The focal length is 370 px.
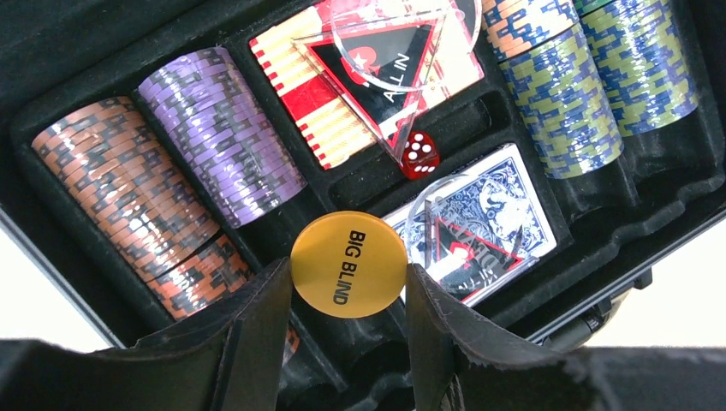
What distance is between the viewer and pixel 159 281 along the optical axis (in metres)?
0.155

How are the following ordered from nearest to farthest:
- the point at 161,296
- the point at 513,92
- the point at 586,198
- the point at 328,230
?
the point at 328,230
the point at 161,296
the point at 513,92
the point at 586,198

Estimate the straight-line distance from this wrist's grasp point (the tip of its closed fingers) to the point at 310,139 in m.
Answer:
0.063

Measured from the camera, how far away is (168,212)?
0.151 m

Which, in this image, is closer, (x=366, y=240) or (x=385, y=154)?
(x=366, y=240)

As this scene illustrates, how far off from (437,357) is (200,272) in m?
0.116

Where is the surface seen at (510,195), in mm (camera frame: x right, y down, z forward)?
(75, -6, 193)

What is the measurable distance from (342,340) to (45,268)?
0.137m

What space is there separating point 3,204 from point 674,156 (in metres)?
0.326

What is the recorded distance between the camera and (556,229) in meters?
0.205

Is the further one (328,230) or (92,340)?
(92,340)

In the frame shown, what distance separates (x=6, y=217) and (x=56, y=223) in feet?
0.055

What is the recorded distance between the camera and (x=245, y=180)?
151 millimetres

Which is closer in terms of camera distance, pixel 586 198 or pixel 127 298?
pixel 127 298

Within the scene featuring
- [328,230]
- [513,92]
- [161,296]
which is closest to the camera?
[328,230]

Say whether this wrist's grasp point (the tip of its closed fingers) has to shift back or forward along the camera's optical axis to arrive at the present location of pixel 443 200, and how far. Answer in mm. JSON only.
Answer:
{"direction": "forward", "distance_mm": 36}

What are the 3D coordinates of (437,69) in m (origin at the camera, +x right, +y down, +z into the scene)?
(0.032, -0.063, 0.170)

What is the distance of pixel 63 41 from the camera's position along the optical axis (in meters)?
0.123

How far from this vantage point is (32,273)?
18.7cm

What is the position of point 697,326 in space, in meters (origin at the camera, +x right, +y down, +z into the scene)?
(0.246, 0.089, 0.273)

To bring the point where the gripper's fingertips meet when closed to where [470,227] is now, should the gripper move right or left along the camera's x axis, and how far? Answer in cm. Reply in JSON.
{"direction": "right", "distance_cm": 5.9}

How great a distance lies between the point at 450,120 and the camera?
0.201m

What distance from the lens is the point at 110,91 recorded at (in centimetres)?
14.6

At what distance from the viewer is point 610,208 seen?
0.215 metres

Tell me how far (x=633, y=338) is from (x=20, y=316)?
38.1cm

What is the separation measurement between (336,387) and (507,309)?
0.101 meters

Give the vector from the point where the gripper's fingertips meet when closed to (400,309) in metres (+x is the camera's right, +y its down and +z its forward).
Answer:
(0.025, 0.031, 0.052)
